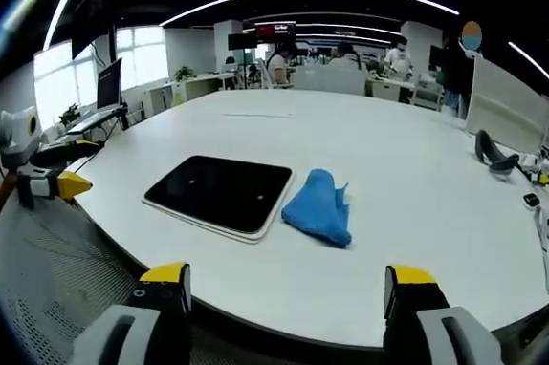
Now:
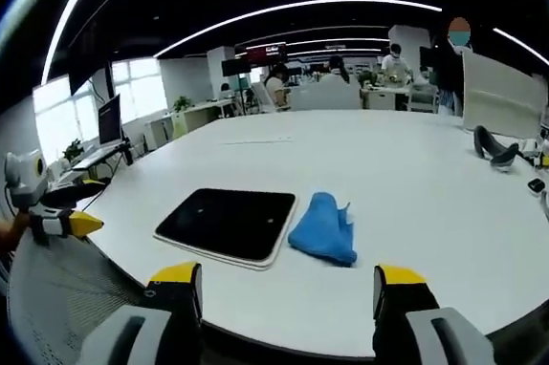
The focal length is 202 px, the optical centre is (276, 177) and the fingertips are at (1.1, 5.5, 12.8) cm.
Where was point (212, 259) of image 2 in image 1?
[203, 228]
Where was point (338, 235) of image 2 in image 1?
[333, 215]
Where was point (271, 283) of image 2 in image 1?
[261, 258]
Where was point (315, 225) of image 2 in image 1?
[311, 202]
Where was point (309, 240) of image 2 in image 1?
[303, 216]
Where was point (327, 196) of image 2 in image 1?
[325, 173]
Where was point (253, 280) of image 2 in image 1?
[244, 254]
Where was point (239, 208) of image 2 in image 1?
[233, 178]
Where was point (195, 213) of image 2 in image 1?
[187, 183]
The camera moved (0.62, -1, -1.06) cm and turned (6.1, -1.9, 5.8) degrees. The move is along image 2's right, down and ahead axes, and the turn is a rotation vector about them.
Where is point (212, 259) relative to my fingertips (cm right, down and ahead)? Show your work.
Match in image 1: (203, 228)
Lens distortion: small
Without the rotation = (203, 228) rotated by (-6.1, 1.9, -5.8) degrees = (215, 258)
Parallax in x = 215 - 212 = 3 px, too small to triangulate
Depth by eye ≈ 24.3 cm
Right of the camera ≈ -8.5 cm
Down from the camera ≈ 10.9 cm
Offset = (right, down, depth) - fingertips = (-8.5, 10.9, 24.3) - (1.1, 5.5, 12.8) = (-9.6, 5.4, 11.5) cm
Between the fingers? no
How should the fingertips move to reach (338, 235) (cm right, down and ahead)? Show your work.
Match in image 1: (333, 215)
Lens distortion: too large to triangulate
Depth by eye ≈ 22.1 cm
Right of the camera ≈ 7.1 cm
Down from the camera ≈ 6.8 cm
Offset = (right, down, depth) - fingertips = (7.1, 6.8, 22.1) - (1.1, 5.5, 12.8) = (6.0, 1.3, 9.3) cm
Between the fingers? no
